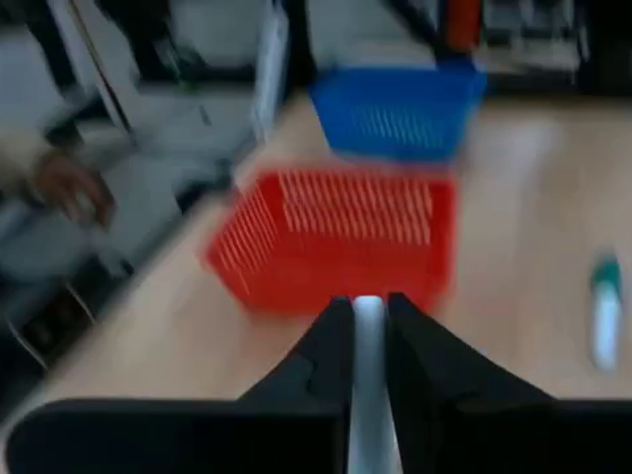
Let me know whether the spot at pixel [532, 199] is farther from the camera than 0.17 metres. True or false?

True.

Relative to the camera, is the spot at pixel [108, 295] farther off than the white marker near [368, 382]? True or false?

True.

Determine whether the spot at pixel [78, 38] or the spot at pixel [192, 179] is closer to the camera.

The spot at pixel [192, 179].

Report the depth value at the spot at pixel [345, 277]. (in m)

Around 0.313 metres.

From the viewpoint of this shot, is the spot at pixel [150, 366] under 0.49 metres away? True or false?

True.

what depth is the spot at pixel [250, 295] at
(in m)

Around 0.280 metres.

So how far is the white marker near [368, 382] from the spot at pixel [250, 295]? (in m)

Around 0.191 metres.

